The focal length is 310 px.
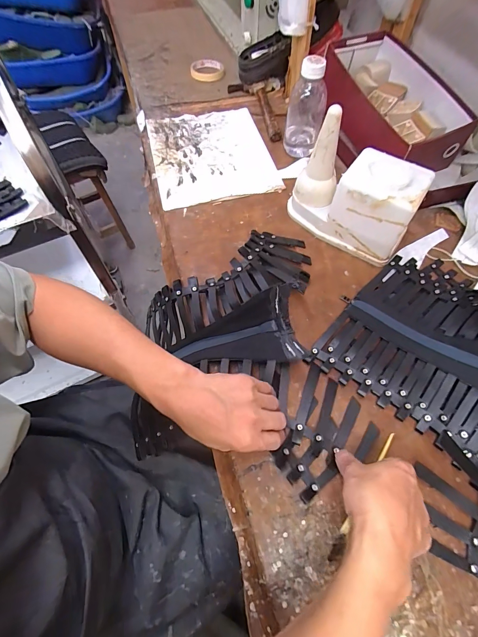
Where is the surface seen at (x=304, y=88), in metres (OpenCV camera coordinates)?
(0.118, -0.412, 0.561)

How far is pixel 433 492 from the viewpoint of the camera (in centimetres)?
35.1

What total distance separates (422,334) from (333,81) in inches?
19.08

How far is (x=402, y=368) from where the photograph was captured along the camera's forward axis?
0.411 metres

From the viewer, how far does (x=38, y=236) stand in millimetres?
543

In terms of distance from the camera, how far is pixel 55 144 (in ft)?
3.459

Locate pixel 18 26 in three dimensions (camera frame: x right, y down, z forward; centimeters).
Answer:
(-101.9, -135.0, 145.0)

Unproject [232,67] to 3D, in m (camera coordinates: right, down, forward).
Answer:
(-0.016, -0.664, 0.829)

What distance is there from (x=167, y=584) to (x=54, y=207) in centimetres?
58.3

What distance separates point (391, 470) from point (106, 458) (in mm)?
356

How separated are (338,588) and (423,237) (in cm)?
51.5

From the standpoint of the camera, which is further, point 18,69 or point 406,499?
point 18,69

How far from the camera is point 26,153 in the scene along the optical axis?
0.470 metres

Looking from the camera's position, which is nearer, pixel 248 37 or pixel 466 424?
pixel 466 424

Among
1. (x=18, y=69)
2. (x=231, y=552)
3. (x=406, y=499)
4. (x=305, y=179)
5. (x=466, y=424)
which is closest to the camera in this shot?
(x=406, y=499)

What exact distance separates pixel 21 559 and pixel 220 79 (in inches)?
38.81

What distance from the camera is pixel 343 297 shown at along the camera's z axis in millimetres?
479

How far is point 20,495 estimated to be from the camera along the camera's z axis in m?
0.266

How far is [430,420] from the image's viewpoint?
37.9cm

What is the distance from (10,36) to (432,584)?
2.358 meters

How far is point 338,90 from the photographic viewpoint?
56.9 cm

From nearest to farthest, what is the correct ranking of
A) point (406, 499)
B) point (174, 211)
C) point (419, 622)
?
point (406, 499)
point (419, 622)
point (174, 211)
